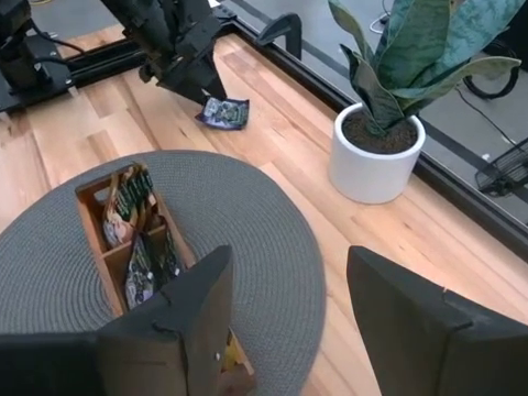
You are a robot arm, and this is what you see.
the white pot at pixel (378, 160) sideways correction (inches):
right: 4.3
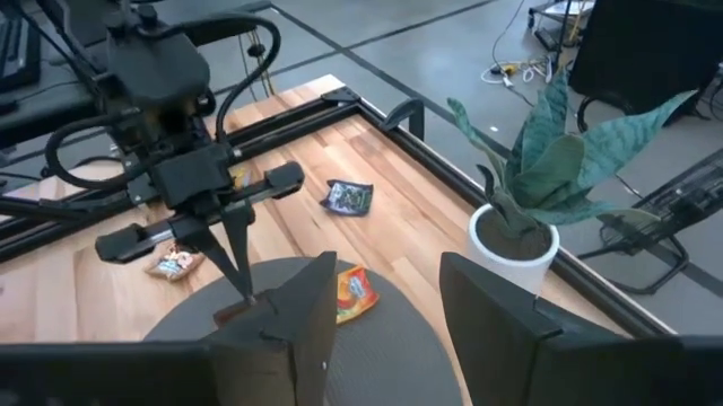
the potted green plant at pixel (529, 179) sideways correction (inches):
right: 5.7
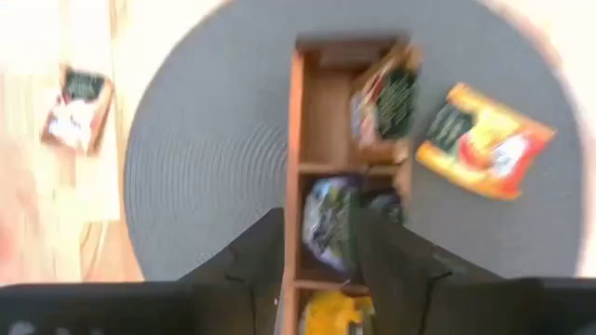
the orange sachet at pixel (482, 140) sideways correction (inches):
right: 5.0
